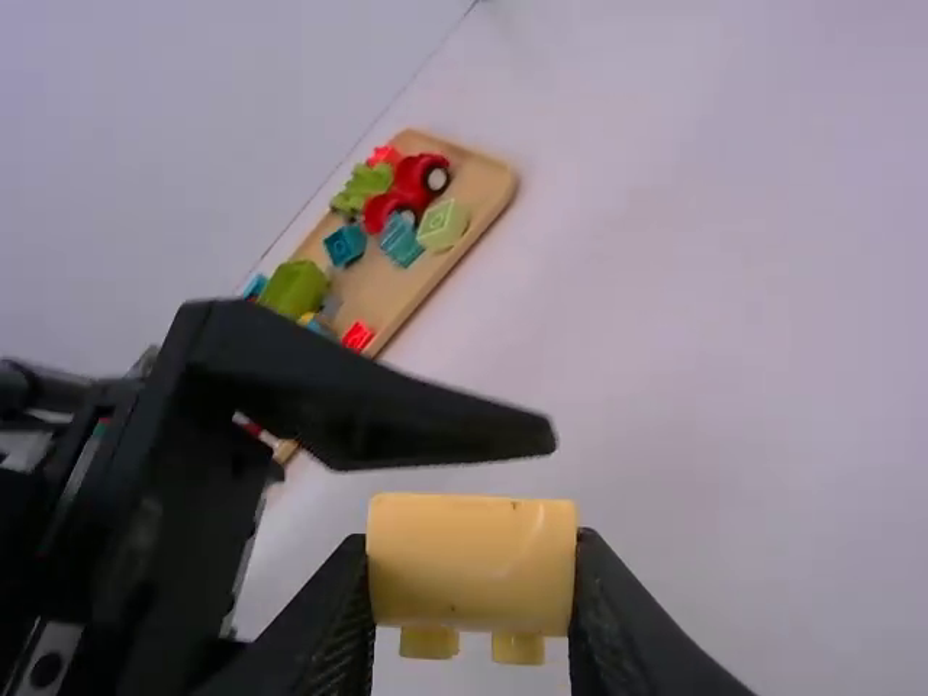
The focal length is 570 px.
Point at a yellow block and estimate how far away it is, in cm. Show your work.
Location: (471, 557)
Edge pixels: (466, 631), (474, 497)
Apparent size = √((474 − 466)² + (631 − 497)²) = 134 px
True size ≈ 2.1 cm
Depth = focal length × true size ÷ apparent size = 570 × 2.1 ÷ 134 = 8.9 cm
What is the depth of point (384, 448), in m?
0.151
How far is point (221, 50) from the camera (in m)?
0.621
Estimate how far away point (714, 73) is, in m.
0.373
